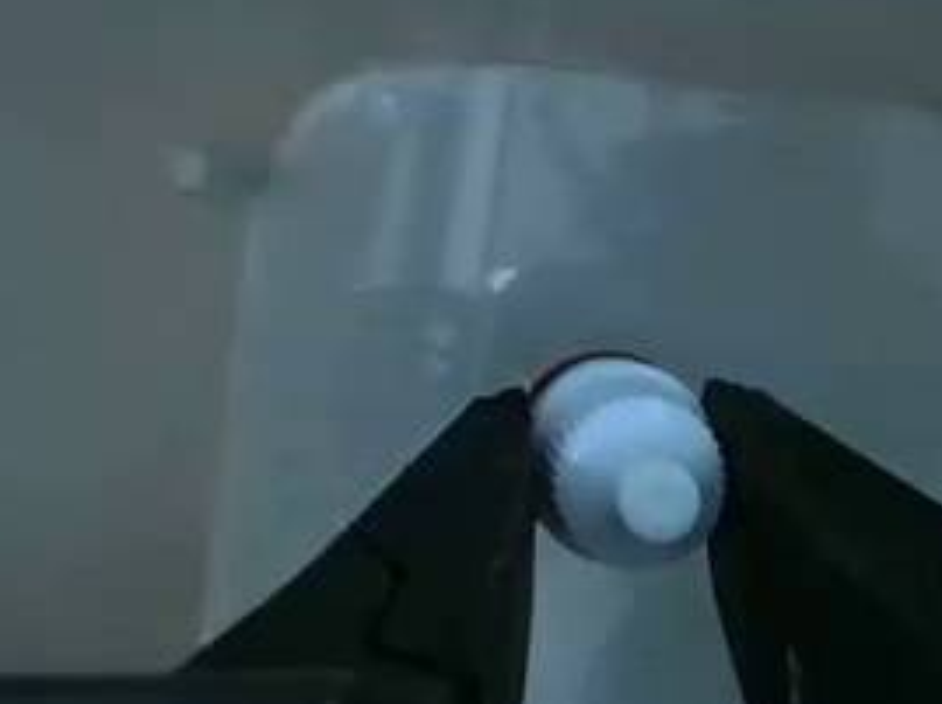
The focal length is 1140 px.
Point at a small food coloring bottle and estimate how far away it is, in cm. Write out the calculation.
Location: (621, 453)
Edges: (628, 359), (628, 569)
Size in the image = 569 - 359 = 210 px
Actual size ≈ 1.8 cm
Distance from the camera = focal length * actual size / size in the image = 1140 * 1.8 / 210 = 9.8 cm
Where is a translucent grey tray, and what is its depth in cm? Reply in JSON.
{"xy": [5, 246], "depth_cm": 10.2}
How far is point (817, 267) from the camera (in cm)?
13.0
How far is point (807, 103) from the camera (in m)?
0.13
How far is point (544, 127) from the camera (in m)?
0.14
